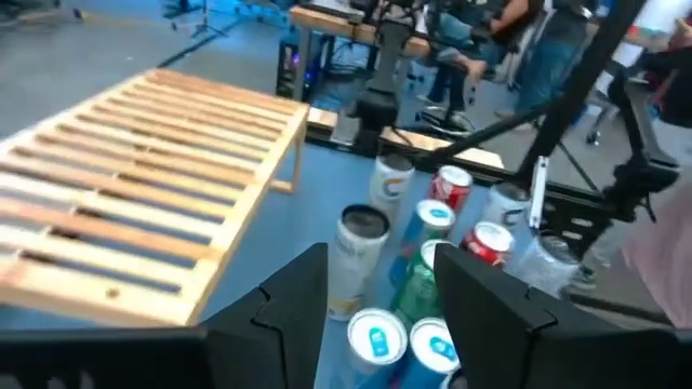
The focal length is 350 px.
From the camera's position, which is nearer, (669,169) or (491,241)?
(491,241)

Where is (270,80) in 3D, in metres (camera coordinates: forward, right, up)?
(2.843, -0.640, 0.958)

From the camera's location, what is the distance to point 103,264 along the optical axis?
9.80 inches

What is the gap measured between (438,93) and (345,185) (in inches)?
92.33

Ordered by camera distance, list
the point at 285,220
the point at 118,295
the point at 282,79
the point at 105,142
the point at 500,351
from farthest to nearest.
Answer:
the point at 282,79
the point at 285,220
the point at 105,142
the point at 118,295
the point at 500,351

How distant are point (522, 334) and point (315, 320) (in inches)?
1.74

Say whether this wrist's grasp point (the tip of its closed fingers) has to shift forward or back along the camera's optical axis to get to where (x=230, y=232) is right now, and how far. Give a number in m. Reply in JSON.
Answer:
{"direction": "forward", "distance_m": 0.192}

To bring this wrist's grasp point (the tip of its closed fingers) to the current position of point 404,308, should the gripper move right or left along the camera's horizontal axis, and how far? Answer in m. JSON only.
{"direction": "right", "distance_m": 0.059}

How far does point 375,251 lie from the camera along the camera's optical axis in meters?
0.37

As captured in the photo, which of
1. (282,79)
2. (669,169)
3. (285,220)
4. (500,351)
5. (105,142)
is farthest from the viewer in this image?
(282,79)

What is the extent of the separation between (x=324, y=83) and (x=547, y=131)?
2305 millimetres

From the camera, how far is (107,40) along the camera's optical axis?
2938mm

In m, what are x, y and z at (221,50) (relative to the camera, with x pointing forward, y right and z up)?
(3.215, -1.186, 1.368)

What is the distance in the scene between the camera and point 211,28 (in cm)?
359.9

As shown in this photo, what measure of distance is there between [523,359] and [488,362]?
0.046ft

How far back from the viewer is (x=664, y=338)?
0.04 metres

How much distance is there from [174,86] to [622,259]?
2.41 metres

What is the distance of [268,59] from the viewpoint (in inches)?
127.70

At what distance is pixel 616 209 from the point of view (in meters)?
0.81

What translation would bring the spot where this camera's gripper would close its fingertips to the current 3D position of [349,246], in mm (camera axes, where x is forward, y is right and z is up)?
(259, -10, -32)

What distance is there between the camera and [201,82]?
1.754ft

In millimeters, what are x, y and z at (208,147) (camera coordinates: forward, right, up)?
(404, -164, 59)

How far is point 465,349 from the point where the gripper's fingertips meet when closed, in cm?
3.6

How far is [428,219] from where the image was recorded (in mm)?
437

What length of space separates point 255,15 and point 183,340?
4579 millimetres

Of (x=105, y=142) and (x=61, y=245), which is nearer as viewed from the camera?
(x=61, y=245)

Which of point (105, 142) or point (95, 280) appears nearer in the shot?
point (95, 280)
